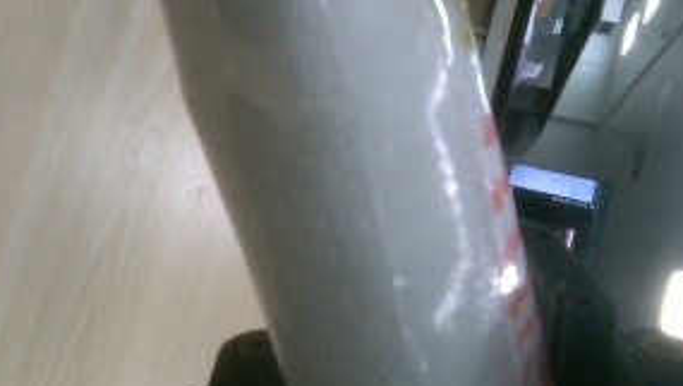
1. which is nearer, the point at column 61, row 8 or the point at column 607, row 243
the point at column 61, row 8
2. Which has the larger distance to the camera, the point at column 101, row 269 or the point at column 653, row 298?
the point at column 653, row 298
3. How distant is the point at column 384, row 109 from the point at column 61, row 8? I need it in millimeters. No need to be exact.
217 mm
